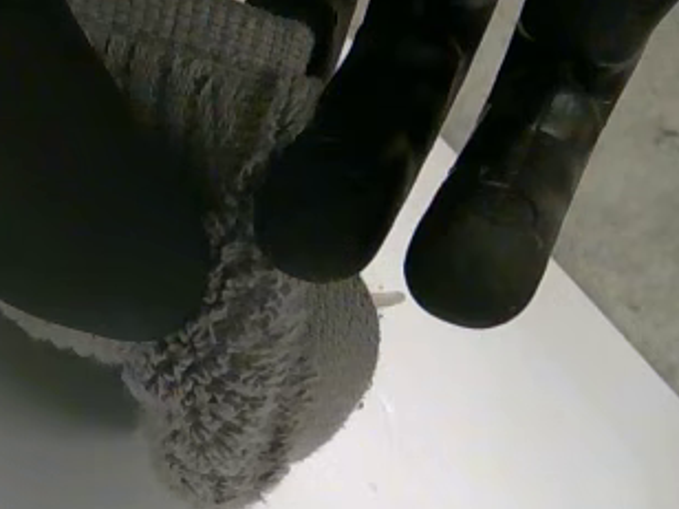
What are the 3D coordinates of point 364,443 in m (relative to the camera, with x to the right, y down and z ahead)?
(0.008, 0.061, 0.280)

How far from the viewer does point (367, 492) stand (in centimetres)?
26.4

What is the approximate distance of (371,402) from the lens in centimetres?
30.1

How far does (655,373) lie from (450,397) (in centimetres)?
35.0

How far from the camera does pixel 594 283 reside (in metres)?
0.655

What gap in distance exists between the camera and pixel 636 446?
1.638 feet

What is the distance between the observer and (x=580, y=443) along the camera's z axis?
1.422ft

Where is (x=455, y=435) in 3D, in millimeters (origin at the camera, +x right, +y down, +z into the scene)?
(43, 68, 334)

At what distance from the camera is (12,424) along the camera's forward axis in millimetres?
180

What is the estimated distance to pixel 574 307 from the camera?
0.605 metres

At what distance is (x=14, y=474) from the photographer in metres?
0.173

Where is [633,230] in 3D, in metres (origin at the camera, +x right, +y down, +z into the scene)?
(0.198, -0.015, 0.637)

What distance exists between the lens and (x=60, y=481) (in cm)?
18.1
